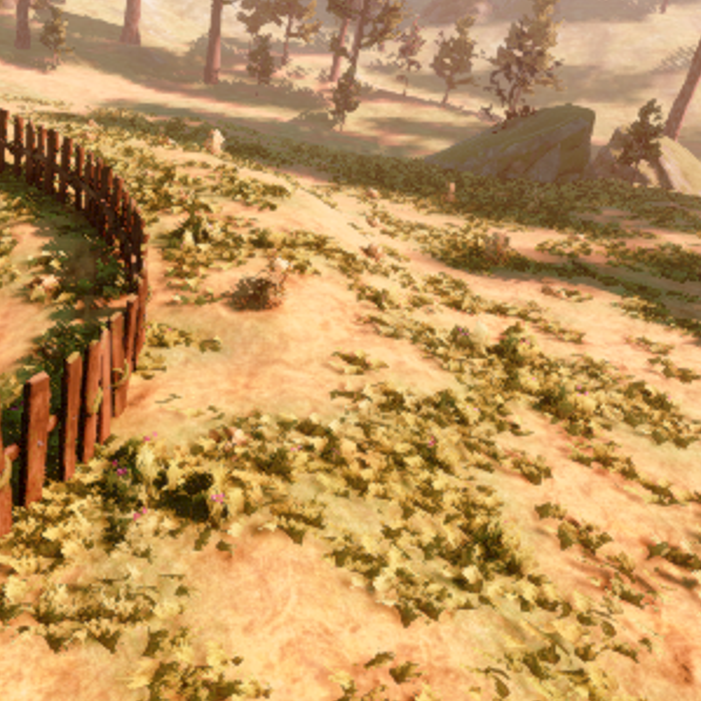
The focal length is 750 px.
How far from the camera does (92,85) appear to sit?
42.2 metres

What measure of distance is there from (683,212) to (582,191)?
420 cm

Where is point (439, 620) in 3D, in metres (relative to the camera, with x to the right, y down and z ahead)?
(0.69, 2.24, 6.47)

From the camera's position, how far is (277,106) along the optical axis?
4784 centimetres

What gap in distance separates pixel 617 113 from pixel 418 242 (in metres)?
47.5

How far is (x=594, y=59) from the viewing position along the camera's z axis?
232ft

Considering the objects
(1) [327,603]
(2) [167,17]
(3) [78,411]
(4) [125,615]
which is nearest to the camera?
(4) [125,615]

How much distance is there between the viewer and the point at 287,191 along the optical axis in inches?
675

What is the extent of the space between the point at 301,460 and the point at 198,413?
5.00 ft

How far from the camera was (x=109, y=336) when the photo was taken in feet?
25.1

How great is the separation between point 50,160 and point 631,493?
11.9 m

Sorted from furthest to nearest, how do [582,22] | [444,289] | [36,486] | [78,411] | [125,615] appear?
[582,22] > [444,289] > [78,411] > [36,486] > [125,615]

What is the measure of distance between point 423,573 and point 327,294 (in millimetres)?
6550

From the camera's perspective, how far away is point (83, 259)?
12.5 meters

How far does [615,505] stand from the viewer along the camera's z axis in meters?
9.23

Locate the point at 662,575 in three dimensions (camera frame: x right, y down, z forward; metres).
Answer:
(2.97, 2.21, 8.05)

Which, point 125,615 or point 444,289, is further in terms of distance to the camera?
point 444,289

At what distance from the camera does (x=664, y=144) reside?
1618 inches

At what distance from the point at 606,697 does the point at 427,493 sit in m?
2.54

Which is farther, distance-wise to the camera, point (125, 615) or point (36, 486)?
point (36, 486)

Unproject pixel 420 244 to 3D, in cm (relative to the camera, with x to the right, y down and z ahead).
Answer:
(165, -271, 1988)

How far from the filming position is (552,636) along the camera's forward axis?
672 centimetres

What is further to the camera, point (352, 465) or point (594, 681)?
point (352, 465)
